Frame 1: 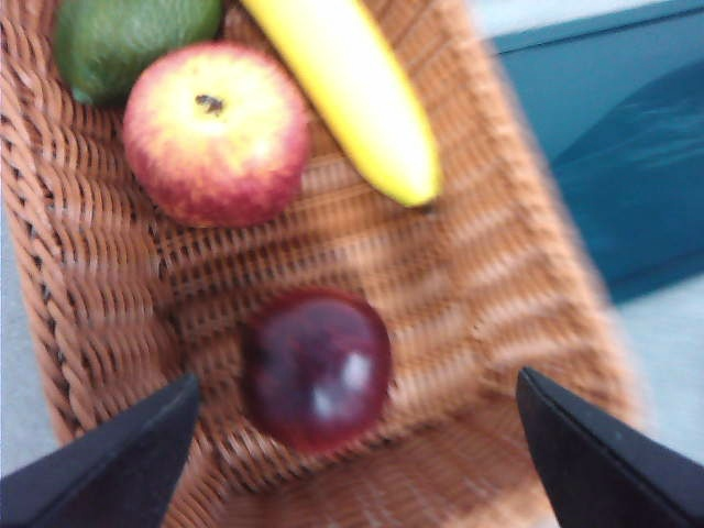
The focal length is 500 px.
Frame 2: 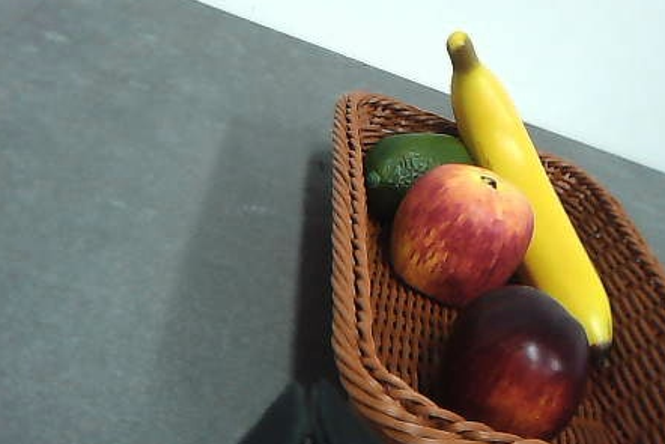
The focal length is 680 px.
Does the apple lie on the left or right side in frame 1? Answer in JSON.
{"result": "left"}
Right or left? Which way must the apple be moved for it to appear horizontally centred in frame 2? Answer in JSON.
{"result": "left"}
